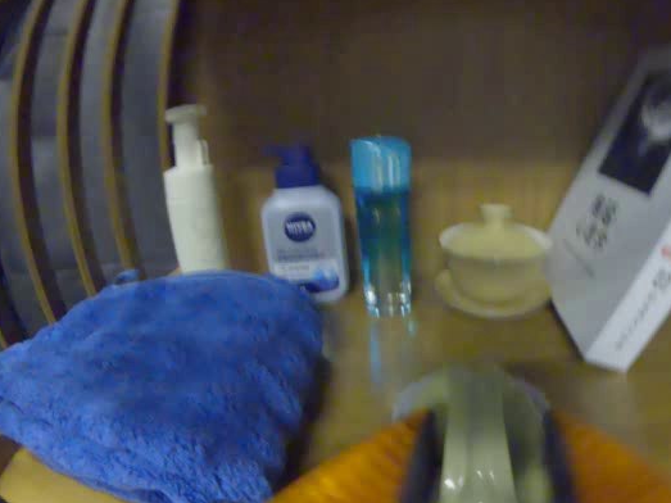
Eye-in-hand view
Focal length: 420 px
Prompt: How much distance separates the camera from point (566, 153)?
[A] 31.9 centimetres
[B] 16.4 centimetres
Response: A

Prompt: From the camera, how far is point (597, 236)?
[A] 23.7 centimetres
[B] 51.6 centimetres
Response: A

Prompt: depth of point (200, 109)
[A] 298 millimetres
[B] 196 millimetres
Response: A

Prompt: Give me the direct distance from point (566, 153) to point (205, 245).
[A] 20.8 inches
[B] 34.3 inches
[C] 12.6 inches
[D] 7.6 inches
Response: C

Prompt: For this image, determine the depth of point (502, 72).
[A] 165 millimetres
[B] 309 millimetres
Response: B

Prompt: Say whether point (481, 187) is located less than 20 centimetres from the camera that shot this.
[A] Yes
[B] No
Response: B

